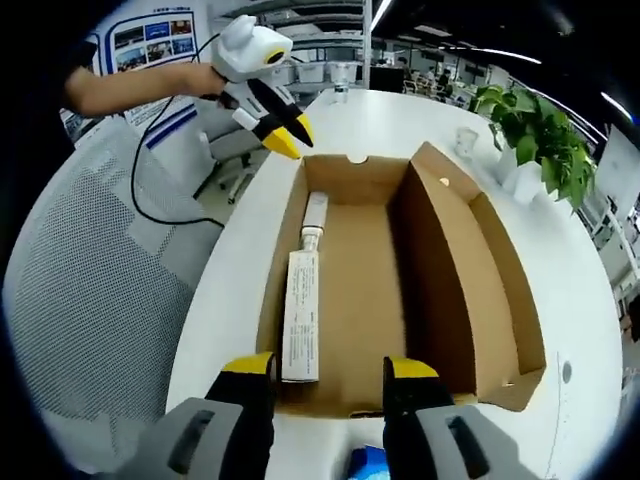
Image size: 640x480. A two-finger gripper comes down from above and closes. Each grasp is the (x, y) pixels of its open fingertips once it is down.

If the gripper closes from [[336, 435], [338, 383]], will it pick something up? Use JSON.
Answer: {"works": true}

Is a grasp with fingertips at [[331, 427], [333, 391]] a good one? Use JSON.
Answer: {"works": true}

